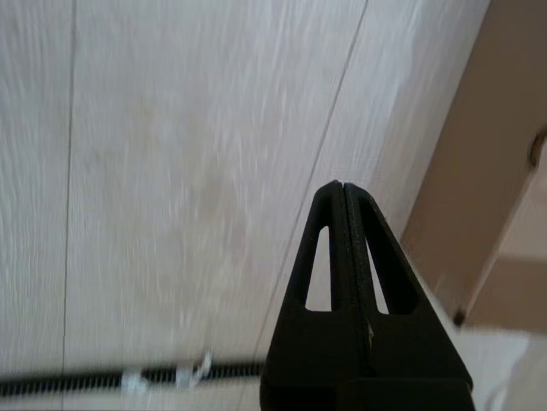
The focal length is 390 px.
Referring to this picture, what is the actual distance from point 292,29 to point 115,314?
33.6 cm

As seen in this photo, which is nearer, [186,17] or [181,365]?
[186,17]

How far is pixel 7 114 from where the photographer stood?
0.327 metres

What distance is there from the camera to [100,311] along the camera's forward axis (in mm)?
422

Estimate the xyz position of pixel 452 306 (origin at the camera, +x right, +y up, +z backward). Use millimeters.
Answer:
(146, -82, -300)

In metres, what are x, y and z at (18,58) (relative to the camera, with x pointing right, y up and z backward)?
(-0.191, 0.111, -0.310)

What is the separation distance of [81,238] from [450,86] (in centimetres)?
37.4

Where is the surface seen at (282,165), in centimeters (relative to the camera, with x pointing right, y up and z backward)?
(1.0, 3.8, -37.4)

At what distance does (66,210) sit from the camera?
36.8 centimetres

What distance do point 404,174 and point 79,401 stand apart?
17.80 inches

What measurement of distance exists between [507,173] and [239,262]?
26.9 centimetres

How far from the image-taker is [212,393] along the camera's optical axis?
498 mm

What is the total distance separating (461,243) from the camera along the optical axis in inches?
11.89

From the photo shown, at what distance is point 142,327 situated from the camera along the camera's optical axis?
1.437ft

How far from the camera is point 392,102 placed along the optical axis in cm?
34.9

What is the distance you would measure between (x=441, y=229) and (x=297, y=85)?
0.593ft

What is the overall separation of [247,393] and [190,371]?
0.317 ft

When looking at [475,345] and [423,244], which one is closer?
[423,244]

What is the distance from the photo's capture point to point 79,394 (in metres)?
0.468

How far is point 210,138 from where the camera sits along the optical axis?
35.4cm
